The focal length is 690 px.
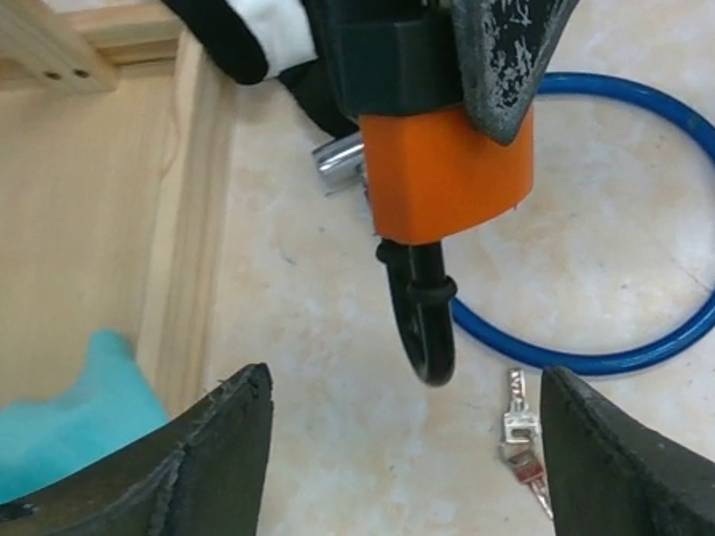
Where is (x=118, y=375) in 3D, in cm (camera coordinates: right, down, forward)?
(-13.0, 5.9, 38.3)

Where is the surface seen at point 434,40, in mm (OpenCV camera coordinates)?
(13, -38, 117)

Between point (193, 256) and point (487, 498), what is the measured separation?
0.223 metres

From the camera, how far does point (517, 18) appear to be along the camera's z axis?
0.117 metres

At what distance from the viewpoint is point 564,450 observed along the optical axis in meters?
0.119

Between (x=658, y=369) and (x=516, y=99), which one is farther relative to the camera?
(x=658, y=369)

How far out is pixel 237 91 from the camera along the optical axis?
48.3 cm

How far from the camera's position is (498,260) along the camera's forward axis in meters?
0.400

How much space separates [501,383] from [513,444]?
0.034 meters

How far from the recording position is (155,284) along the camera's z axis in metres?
0.402

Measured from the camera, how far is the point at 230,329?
439 mm

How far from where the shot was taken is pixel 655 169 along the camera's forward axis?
388 millimetres

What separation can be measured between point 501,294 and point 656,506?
1.060ft

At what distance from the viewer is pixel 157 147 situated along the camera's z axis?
0.488 meters

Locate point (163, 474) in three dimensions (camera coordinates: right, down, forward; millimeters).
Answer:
(-25, 27, 90)

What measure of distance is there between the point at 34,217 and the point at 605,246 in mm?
388

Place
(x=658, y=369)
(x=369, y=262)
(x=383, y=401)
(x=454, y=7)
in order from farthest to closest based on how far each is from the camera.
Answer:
(x=369, y=262) → (x=383, y=401) → (x=658, y=369) → (x=454, y=7)

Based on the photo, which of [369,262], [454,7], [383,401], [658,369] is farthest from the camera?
[369,262]

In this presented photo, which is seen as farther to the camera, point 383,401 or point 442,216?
point 383,401

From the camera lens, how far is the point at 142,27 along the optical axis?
46.7 centimetres

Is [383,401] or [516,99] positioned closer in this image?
[516,99]

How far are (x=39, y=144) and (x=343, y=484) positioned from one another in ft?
1.098

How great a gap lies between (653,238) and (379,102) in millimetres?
303
